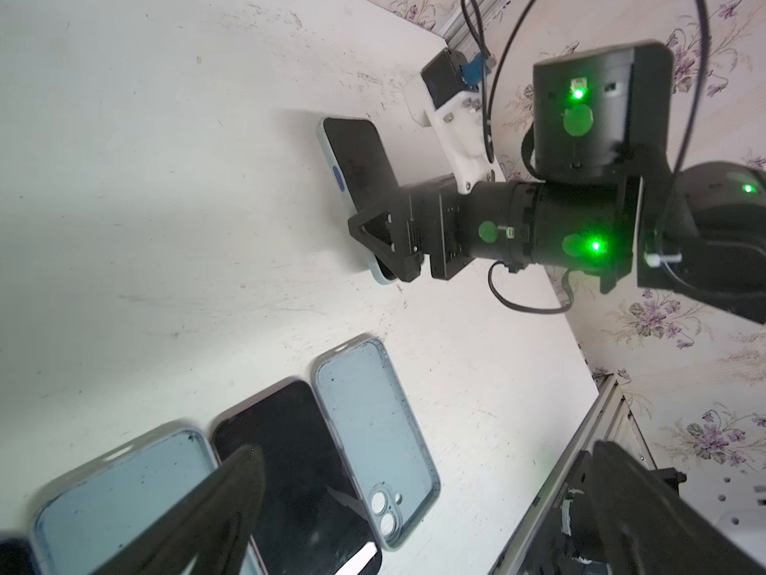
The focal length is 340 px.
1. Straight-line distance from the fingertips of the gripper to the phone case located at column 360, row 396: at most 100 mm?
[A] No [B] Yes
A
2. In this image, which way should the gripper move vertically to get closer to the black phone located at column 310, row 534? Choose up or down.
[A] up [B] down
B
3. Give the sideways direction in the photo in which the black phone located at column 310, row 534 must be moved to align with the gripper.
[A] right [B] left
A
